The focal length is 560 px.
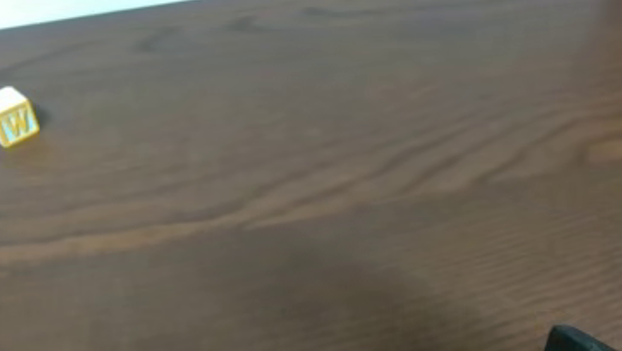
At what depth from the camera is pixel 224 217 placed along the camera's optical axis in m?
0.336

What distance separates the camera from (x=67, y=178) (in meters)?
0.366

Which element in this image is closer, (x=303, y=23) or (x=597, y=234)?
(x=597, y=234)

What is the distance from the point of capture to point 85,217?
0.336 metres

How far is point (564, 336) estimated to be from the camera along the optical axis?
9.5 centimetres

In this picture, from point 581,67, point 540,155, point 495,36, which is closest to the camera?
point 540,155

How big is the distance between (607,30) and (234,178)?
1.184 ft

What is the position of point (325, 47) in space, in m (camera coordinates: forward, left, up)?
(0.494, -0.012, 0.113)

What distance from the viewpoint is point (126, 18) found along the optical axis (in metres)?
0.554

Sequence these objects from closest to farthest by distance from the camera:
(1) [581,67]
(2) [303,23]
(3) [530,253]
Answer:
(3) [530,253]
(1) [581,67]
(2) [303,23]

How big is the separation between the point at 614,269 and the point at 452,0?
33.6cm

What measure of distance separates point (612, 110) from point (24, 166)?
41.8 centimetres

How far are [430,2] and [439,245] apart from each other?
1.051 ft

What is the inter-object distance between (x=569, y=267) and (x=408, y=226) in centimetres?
8.5

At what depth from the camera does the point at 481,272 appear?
30.5 cm

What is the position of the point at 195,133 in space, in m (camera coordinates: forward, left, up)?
(0.401, 0.085, 0.031)

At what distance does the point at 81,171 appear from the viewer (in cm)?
37.2

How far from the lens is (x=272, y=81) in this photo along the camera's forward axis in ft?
1.489

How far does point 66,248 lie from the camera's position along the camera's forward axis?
1.041ft

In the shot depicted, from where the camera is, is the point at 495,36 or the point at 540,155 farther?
the point at 495,36

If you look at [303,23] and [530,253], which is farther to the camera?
[303,23]

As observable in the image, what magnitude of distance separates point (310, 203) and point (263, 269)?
0.188 ft

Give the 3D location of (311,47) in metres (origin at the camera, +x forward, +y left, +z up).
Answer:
(0.495, 0.000, 0.113)
